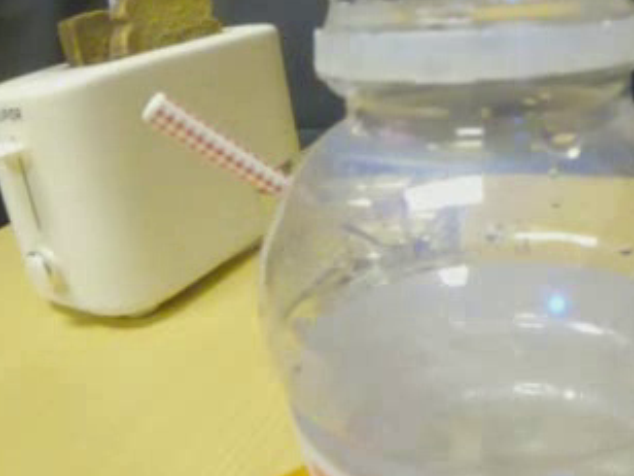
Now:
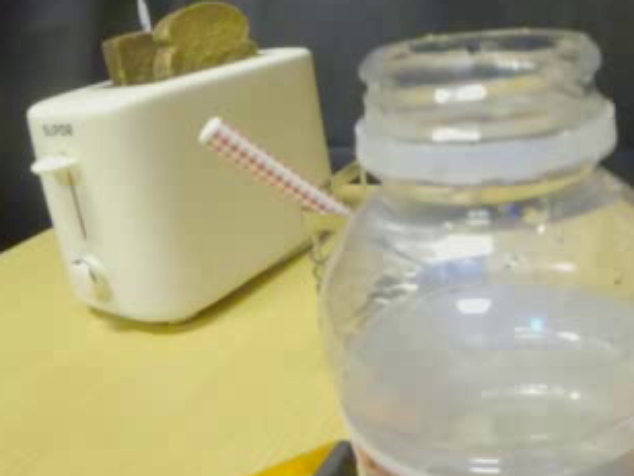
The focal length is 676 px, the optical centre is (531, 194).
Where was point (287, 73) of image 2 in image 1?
[250, 50]
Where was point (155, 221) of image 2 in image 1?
[110, 207]
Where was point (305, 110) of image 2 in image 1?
[271, 91]
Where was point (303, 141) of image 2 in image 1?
[267, 123]
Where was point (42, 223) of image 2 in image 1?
[0, 216]
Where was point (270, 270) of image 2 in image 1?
[234, 260]
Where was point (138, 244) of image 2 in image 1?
[93, 232]
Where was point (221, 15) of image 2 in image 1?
out of view
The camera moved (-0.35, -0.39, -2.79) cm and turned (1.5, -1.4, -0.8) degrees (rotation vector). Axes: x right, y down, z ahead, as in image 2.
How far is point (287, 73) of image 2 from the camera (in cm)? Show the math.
Match in image 1: (250, 50)
Lens distortion: too large to triangulate
Depth by eye ≈ 46.8 cm
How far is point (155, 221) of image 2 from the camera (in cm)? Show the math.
Match in image 1: (110, 207)
Lens distortion: too large to triangulate
Depth by eye ≈ 35.9 cm
